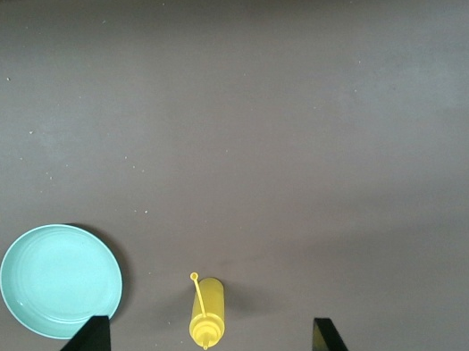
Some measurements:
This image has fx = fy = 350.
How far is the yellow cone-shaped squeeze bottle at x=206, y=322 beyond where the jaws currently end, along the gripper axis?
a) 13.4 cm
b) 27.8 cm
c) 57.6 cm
b) 27.8 cm
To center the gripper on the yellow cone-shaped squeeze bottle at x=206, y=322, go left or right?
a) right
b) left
b) left
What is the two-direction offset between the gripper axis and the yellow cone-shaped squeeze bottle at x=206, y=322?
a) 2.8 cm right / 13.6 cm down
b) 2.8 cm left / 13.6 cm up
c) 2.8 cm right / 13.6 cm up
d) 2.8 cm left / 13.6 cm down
d) 2.8 cm left / 13.6 cm down
